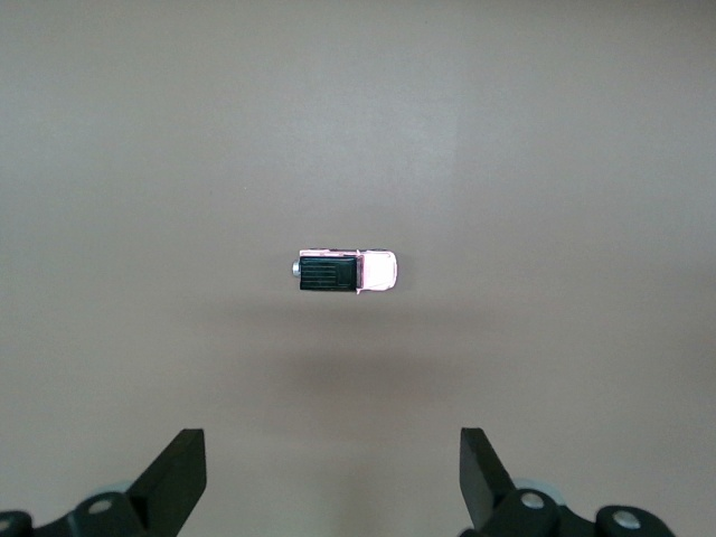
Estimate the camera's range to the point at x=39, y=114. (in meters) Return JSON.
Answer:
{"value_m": 0.567}
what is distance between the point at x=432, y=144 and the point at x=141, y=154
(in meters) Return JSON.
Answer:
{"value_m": 0.383}
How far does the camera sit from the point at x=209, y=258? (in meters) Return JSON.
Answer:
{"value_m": 0.587}
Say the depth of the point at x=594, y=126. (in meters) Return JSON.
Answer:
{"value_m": 0.546}
